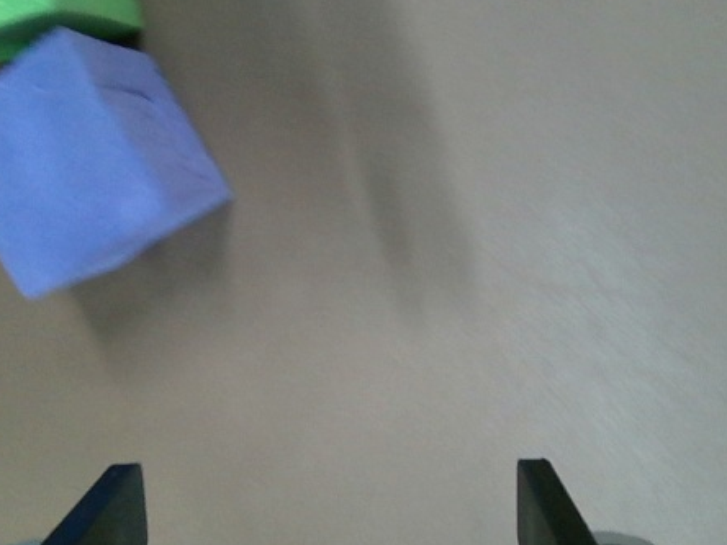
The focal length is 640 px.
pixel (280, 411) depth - 262 mm
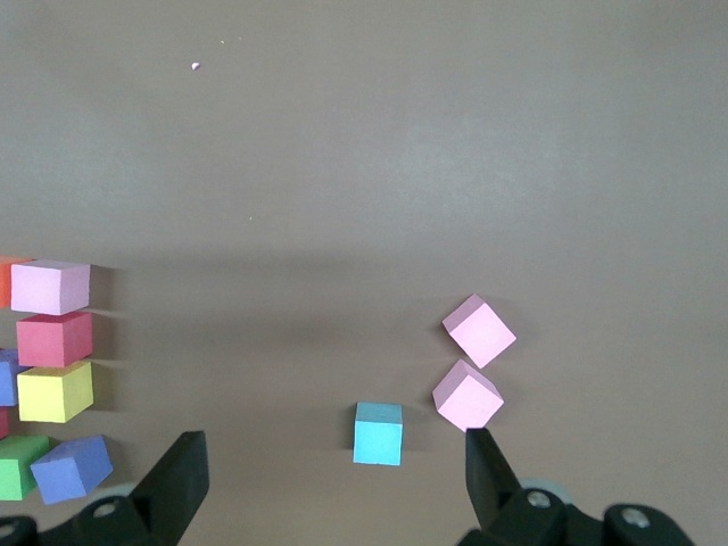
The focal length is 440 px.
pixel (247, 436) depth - 630 mm
